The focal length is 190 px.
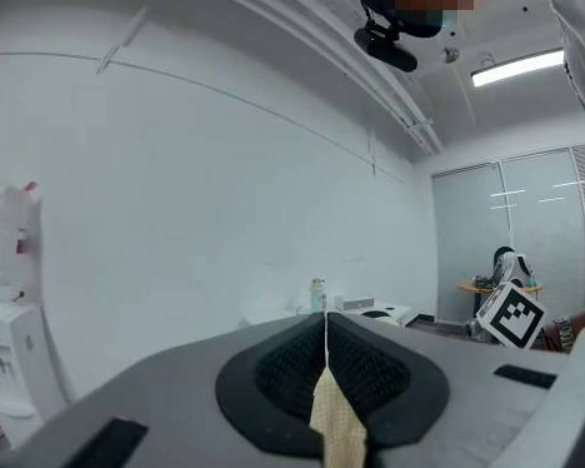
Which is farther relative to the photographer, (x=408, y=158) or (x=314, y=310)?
(x=408, y=158)

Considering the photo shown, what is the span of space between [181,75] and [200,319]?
1.446 m

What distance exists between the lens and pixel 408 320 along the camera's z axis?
2.309 meters

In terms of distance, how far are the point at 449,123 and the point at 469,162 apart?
0.779 meters

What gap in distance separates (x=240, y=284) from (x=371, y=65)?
2051mm

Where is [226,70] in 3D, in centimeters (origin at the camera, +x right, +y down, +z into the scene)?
(-51.5, -114.6, 107.2)

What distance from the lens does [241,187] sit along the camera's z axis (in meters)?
1.131

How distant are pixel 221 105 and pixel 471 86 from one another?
327.6 centimetres

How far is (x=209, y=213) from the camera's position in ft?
3.363

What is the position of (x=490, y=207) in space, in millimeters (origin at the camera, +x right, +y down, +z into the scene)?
(2686, -336, 1725)

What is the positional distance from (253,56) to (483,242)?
342.9cm

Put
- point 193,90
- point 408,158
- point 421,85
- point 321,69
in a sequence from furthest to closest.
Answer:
point 408,158 → point 421,85 → point 321,69 → point 193,90

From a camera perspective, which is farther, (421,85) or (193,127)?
(421,85)

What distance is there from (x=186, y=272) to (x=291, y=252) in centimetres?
65.9

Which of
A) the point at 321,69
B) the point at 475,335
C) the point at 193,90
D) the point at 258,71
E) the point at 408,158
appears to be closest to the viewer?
the point at 475,335

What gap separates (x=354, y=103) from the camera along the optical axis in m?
1.876

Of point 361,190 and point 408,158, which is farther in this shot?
point 408,158

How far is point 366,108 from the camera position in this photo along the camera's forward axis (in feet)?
6.672

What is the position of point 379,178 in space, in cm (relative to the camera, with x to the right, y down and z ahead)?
(101.4, -65.9, 200.8)

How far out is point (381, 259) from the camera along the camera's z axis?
191.9 centimetres

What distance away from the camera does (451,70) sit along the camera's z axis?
1.456 m

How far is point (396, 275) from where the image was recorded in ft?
6.857

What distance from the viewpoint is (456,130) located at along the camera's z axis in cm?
203.6
